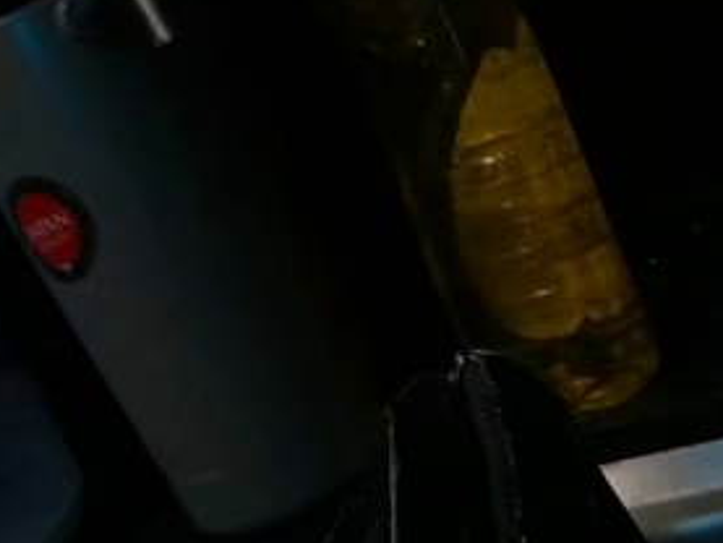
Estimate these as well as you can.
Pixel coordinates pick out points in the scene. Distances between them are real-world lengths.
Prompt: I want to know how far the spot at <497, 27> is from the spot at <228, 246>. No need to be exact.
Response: around 0.14 metres

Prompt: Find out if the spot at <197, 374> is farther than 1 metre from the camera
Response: nope

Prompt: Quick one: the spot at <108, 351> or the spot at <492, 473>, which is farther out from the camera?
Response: the spot at <108, 351>

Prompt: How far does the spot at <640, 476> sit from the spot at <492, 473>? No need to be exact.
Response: around 0.36 metres

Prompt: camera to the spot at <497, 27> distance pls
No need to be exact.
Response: around 0.42 metres

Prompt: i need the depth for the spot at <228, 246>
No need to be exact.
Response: around 0.45 metres

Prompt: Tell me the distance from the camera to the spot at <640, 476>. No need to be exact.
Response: around 0.42 metres

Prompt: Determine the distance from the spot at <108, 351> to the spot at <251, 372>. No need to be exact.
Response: around 0.07 metres

